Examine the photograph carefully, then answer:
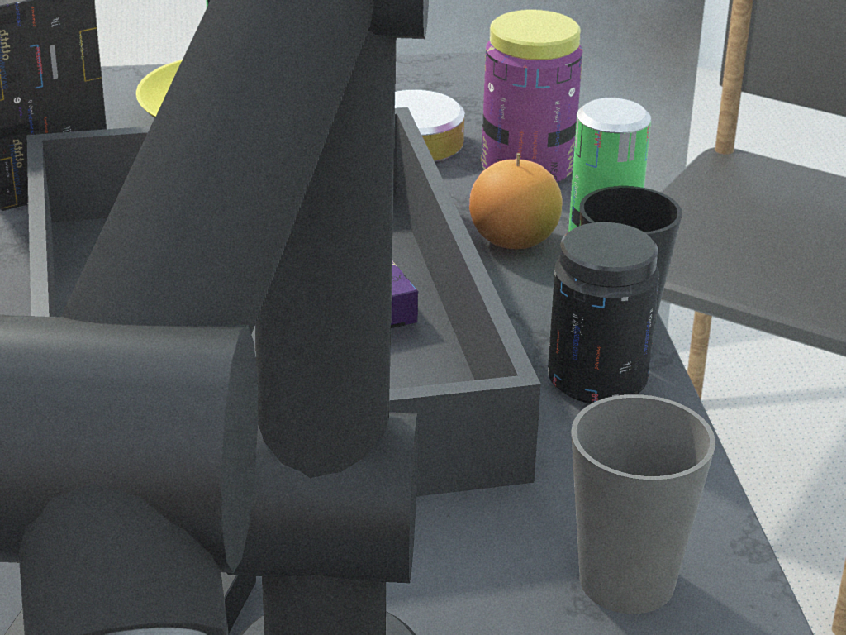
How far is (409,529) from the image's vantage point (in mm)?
751

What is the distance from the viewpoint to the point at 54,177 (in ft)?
4.204

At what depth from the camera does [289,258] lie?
71.3 cm

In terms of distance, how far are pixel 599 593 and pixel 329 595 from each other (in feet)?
0.687

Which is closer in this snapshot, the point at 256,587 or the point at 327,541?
the point at 327,541

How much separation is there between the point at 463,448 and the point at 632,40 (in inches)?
61.96

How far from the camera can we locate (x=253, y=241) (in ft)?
1.867

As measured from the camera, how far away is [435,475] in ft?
3.333

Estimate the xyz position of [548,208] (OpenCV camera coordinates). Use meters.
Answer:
(0.095, -0.083, 1.251)

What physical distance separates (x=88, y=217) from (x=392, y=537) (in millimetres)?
633

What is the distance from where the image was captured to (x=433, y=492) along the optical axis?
3.354 ft

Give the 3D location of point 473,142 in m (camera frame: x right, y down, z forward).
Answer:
(0.045, -0.153, 1.442)

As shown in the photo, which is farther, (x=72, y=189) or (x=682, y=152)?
(x=682, y=152)

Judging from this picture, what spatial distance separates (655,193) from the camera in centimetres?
116.5

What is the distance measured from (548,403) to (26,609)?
63.6 cm

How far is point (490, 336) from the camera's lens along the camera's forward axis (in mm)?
1066

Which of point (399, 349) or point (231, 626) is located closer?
point (231, 626)
